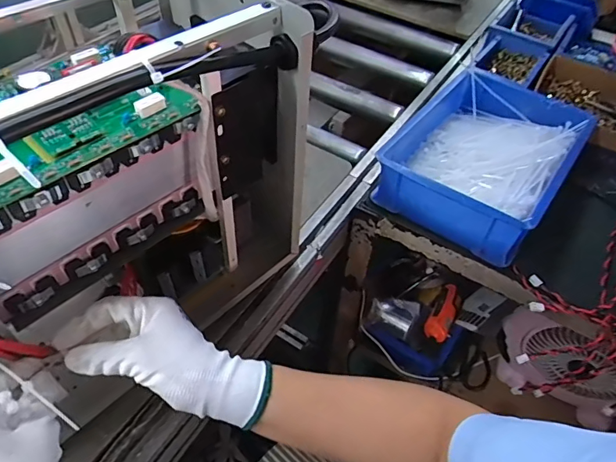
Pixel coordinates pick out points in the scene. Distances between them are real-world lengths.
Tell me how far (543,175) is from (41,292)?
0.627 metres

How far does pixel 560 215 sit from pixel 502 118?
183 millimetres

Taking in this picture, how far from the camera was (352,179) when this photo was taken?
2.236 feet

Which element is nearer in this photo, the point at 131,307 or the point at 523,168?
the point at 131,307

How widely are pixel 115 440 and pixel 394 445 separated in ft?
0.878

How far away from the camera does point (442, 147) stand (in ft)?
2.195

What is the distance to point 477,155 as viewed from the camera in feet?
2.128

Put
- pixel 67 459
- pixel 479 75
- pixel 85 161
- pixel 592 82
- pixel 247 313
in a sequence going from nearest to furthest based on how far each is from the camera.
pixel 85 161 < pixel 67 459 < pixel 247 313 < pixel 479 75 < pixel 592 82

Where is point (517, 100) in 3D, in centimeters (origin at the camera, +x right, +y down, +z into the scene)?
(32.8, -20.4, 71.0)

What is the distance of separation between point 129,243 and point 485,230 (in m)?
0.404

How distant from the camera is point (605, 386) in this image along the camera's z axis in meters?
0.780

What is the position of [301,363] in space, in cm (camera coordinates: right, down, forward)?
(-1.6, 35.3, 120.5)

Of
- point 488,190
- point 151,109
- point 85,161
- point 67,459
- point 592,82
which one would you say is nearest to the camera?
point 85,161

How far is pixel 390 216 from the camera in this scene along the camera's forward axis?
2.061 feet

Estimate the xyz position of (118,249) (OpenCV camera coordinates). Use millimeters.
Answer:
(-161, 16, 385)

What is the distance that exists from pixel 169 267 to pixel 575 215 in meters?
0.620

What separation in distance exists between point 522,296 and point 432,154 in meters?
0.233

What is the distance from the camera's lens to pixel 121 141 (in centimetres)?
32.4

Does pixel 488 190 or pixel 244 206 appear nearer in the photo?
pixel 244 206

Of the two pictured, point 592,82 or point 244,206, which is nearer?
point 244,206

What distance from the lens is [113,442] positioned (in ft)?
1.431

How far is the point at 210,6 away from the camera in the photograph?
0.427m

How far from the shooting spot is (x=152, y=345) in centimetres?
34.0
